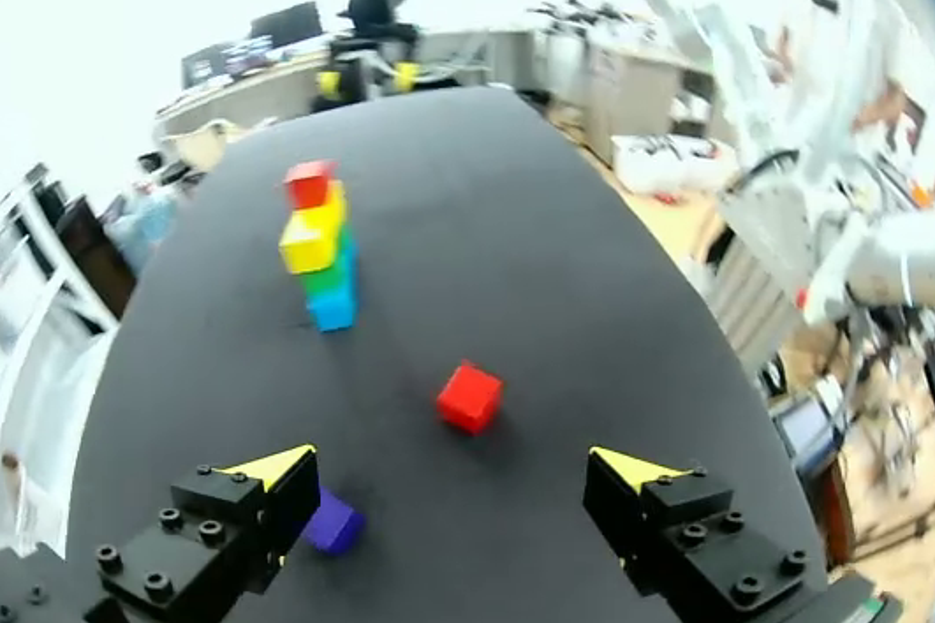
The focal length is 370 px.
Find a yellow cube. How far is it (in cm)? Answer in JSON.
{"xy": [310, 249], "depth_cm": 26.6}
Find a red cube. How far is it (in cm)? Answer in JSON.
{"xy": [471, 396], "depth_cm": 23.7}
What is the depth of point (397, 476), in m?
0.23
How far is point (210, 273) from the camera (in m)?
0.39
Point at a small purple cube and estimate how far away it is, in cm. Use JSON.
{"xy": [333, 528], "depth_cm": 18.5}
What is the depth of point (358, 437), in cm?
25.2
